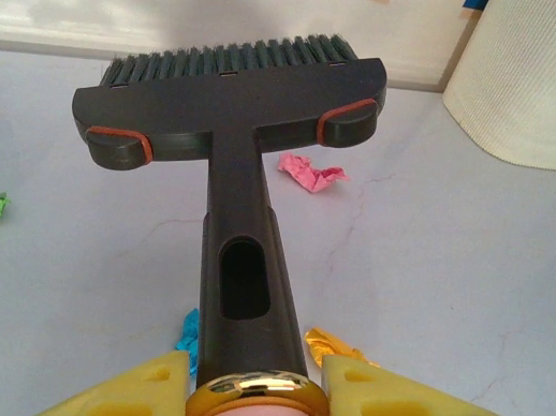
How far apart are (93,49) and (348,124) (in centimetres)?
50.8

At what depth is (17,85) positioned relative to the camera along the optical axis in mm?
457

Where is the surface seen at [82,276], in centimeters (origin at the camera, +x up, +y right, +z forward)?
(-5.2, -14.9, 31.0)

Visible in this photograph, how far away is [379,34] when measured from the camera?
66.8 cm

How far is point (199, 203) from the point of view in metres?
0.399

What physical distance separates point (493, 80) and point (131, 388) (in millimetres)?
638

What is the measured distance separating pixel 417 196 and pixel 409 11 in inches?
12.87

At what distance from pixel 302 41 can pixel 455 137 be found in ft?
1.525

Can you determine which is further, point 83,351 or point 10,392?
point 83,351

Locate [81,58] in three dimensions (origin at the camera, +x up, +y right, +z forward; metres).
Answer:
(0.193, -0.253, 0.532)

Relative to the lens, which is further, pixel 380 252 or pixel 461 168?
pixel 461 168

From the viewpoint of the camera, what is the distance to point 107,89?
0.196 meters

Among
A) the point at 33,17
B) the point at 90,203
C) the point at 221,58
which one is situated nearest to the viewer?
the point at 221,58

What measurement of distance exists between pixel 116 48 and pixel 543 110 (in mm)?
565

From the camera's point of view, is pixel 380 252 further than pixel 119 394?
Yes

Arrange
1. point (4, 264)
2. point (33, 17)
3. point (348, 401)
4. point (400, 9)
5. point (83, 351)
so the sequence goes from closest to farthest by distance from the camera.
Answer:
1. point (348, 401)
2. point (83, 351)
3. point (4, 264)
4. point (33, 17)
5. point (400, 9)

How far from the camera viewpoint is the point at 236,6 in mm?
579

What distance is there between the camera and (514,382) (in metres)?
0.345

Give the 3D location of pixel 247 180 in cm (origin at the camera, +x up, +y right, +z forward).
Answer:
(0.9, -1.0, 13.8)

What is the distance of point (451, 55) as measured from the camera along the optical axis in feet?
2.397

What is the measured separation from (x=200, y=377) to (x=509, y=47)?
0.615 meters

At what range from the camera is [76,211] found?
35.3 cm

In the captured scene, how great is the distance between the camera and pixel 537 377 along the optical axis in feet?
1.165
